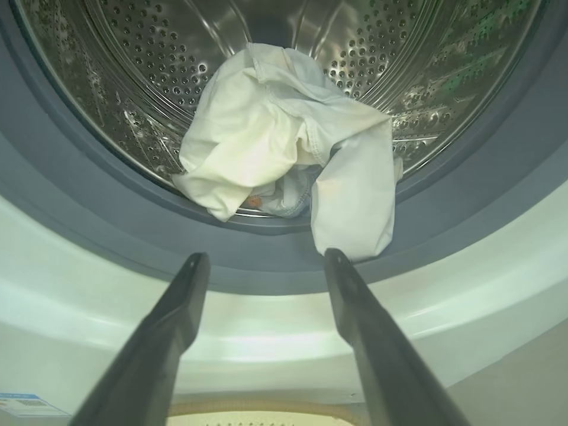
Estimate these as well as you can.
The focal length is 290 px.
Give me the range from the camera to the point at x=360, y=126.
(A) 420 millimetres
(B) 268 millimetres
(C) 110 millimetres
(D) 171 millimetres
D
distance camera the point at x=490, y=274
(A) 342 millimetres
(B) 216 millimetres
B
the depth at the point at x=342, y=375?
(A) 163 millimetres
(B) 296 millimetres
(C) 89 millimetres
(D) 538 millimetres
B
between the point at x=482, y=401 and the point at x=299, y=216 which is further from camera
(A) the point at x=299, y=216
(B) the point at x=482, y=401
B
